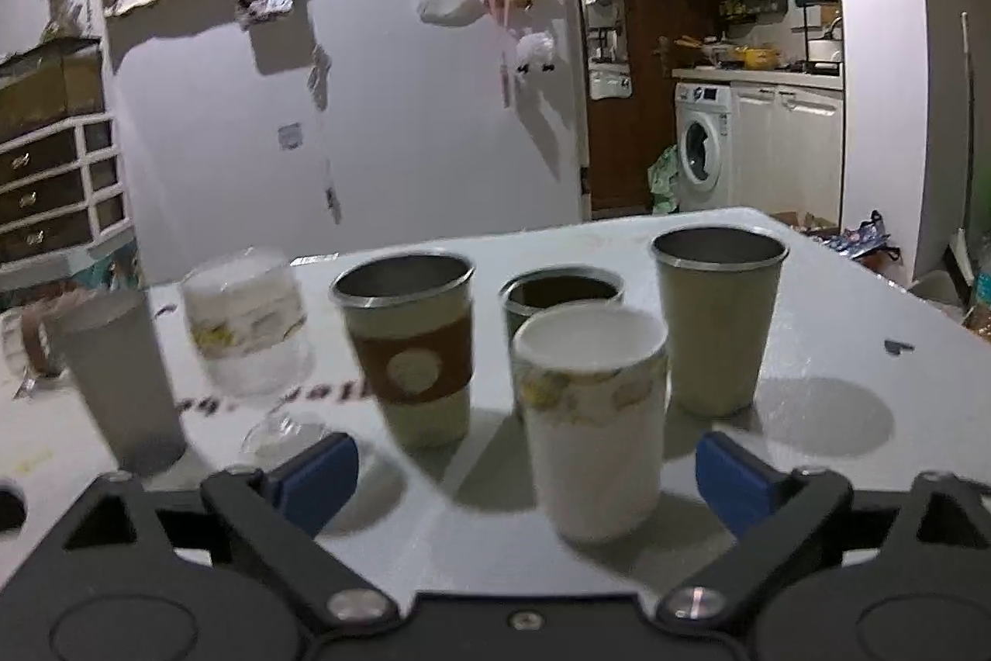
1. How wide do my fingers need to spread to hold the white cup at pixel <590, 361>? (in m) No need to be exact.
about 0.06 meters
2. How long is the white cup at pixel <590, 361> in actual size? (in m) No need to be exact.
about 0.11 meters
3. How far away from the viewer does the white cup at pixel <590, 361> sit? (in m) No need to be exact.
about 0.22 meters
